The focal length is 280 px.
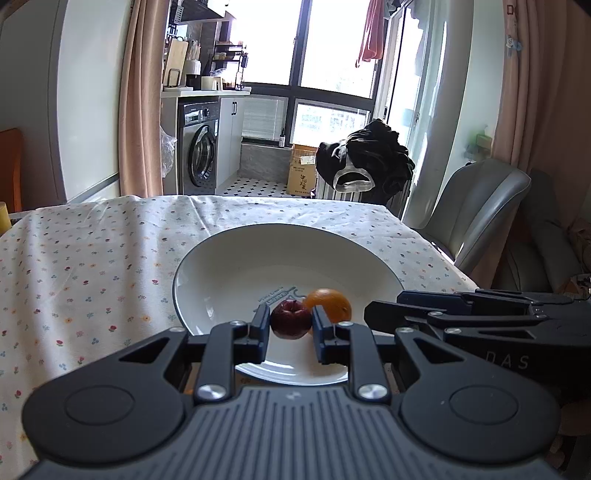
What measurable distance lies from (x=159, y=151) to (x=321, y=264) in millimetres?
1137

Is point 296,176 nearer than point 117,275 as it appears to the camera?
No

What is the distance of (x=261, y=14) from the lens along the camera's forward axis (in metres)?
1.995

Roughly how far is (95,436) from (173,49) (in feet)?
5.699

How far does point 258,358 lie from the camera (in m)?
0.101

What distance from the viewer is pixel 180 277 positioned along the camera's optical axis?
8.50 inches

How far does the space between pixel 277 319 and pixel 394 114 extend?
207.7 centimetres

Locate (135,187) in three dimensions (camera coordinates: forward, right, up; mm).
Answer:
(1053, -691, 259)

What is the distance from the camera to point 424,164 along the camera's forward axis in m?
1.132

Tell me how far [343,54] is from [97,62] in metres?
2.220

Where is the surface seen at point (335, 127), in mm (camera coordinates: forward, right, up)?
(2567, 440, 1201)

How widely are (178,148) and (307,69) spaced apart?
161.3 cm

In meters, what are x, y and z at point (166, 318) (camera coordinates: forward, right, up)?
(0.220, -0.111, -0.064)

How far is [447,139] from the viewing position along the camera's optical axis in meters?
1.032

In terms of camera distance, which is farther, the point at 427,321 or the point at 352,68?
the point at 352,68

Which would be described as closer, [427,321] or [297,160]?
[427,321]

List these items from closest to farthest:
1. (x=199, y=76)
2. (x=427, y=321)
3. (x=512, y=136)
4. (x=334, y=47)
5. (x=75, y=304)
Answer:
(x=427, y=321), (x=75, y=304), (x=512, y=136), (x=199, y=76), (x=334, y=47)

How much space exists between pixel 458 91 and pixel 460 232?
63.4cm

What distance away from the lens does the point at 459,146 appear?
1.045 metres

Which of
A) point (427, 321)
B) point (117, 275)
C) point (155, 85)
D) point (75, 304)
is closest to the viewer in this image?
point (427, 321)

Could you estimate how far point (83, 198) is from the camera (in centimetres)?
77.1

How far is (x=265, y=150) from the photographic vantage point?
8.569ft

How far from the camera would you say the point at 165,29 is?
0.817 metres
